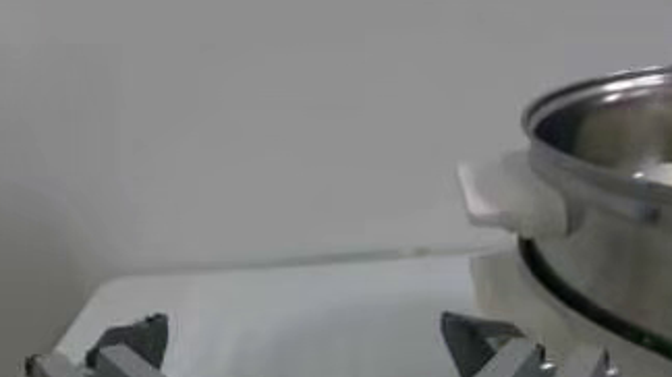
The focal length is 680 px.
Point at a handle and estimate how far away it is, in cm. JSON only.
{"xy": [511, 204], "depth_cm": 33.2}
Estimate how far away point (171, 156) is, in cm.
73.6
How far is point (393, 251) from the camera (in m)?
0.743
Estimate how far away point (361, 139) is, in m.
0.711
